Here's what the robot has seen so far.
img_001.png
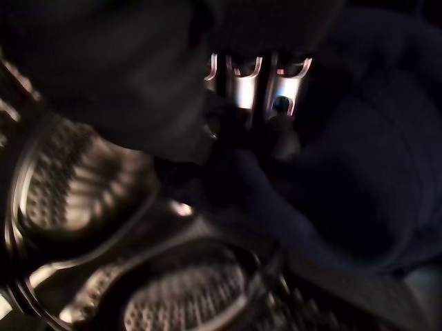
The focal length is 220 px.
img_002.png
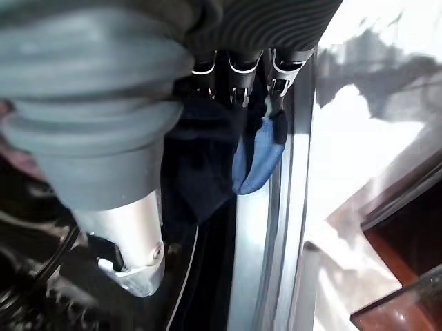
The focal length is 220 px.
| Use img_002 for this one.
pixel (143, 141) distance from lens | 2.4 in. |
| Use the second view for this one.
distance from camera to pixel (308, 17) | 2.6 in. |
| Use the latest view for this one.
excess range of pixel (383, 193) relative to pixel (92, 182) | 14.7 in. |
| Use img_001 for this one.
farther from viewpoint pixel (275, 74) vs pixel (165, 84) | Pixel (275, 74). |
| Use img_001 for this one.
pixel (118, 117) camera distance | 2.7 in. |
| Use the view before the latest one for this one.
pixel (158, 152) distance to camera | 3.4 in. |
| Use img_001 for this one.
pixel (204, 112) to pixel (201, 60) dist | 0.8 in. |
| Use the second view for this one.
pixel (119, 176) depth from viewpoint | 2.5 in. |
